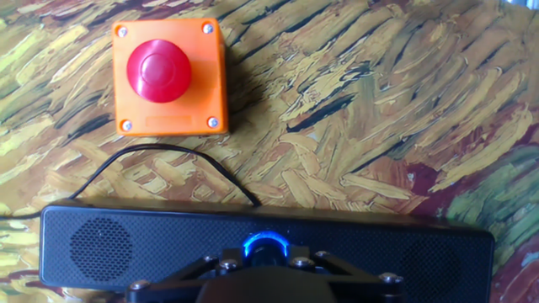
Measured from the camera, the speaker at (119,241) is 26.8 cm away.
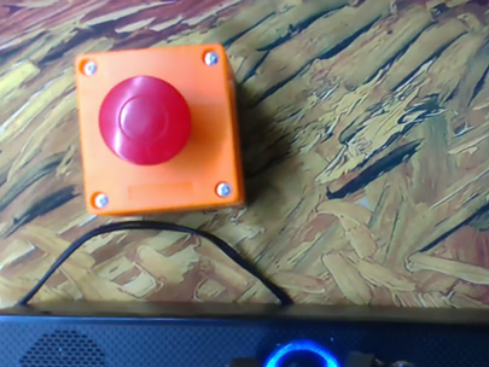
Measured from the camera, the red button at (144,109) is 23.8 cm away.
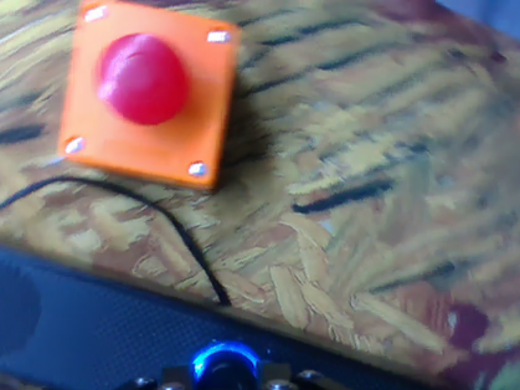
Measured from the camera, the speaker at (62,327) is 26.7 cm away.
